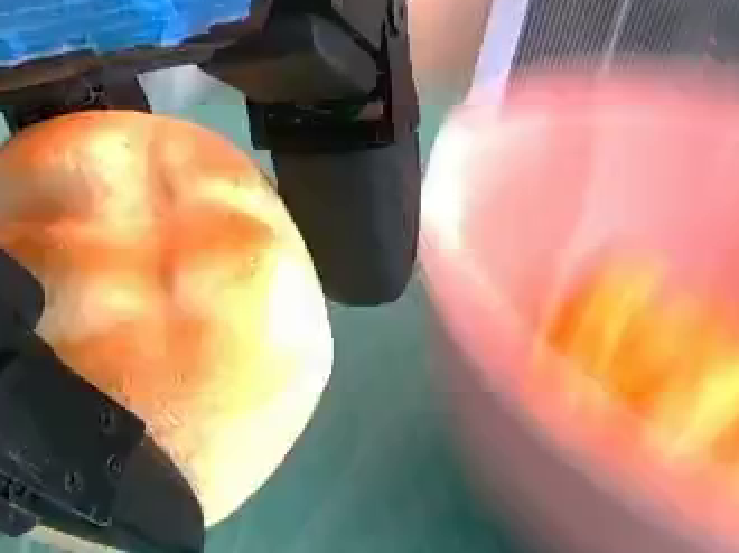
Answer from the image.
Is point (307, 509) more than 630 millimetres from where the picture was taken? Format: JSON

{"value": false}

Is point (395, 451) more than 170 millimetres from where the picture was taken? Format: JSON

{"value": true}

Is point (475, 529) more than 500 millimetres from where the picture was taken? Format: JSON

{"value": false}

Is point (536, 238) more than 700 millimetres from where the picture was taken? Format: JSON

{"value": false}

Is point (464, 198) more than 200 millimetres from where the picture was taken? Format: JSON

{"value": true}

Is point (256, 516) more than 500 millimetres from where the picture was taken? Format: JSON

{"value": false}

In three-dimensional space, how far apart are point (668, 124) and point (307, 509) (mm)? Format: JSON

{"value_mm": 185}

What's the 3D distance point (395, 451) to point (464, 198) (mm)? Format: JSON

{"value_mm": 95}

